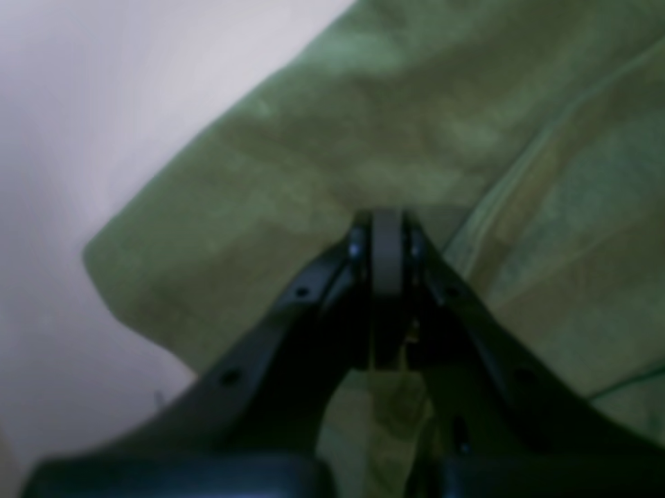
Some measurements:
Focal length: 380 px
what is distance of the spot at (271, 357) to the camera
6.7 centimeters.
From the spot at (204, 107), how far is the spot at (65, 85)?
4.8 centimeters.
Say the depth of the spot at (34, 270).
15.7 centimeters.
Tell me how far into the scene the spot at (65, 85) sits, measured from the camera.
13.0 centimeters.
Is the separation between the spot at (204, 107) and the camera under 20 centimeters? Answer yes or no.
Yes.
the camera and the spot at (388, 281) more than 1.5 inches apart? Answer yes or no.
Yes.
